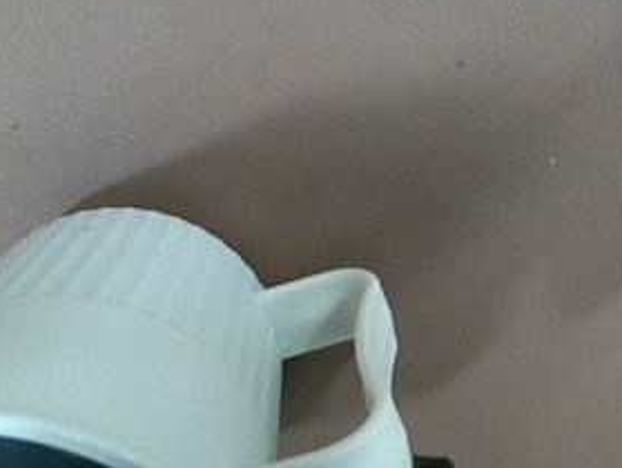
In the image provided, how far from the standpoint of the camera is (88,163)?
0.728ft

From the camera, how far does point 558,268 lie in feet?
0.71

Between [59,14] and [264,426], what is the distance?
112mm

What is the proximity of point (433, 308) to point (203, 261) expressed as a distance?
6.3 cm

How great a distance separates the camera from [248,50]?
20.8 cm

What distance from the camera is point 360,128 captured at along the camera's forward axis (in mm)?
211

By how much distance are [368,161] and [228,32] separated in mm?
46

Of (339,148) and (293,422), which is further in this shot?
(293,422)

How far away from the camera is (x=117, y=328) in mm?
154

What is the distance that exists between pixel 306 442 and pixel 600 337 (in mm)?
83

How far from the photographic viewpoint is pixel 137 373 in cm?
14.4

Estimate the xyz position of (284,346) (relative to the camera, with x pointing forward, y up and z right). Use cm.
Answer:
(20.6, -2.6, -0.6)

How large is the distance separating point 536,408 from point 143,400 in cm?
12.9

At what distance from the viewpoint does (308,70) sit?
208mm

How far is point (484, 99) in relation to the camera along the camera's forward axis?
20.5 cm

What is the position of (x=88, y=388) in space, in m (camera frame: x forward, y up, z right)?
(0.135, -0.023, -0.033)

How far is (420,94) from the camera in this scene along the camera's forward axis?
0.677 ft

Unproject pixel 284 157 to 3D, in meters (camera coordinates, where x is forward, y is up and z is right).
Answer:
(0.216, 0.019, -0.006)

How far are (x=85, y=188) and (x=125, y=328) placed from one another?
0.08m
